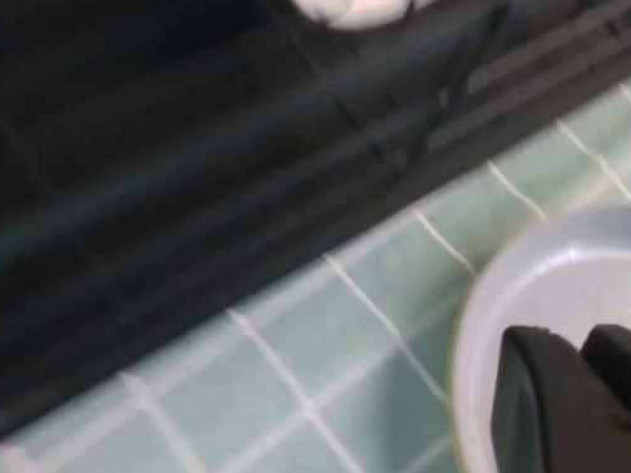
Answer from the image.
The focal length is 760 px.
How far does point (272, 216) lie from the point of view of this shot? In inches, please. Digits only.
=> 12.5
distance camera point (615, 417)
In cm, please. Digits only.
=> 8.9
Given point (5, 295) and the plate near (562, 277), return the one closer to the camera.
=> point (5, 295)
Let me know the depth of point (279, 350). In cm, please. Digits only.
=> 30.5
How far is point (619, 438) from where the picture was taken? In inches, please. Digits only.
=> 3.3
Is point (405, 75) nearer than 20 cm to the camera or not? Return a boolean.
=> False
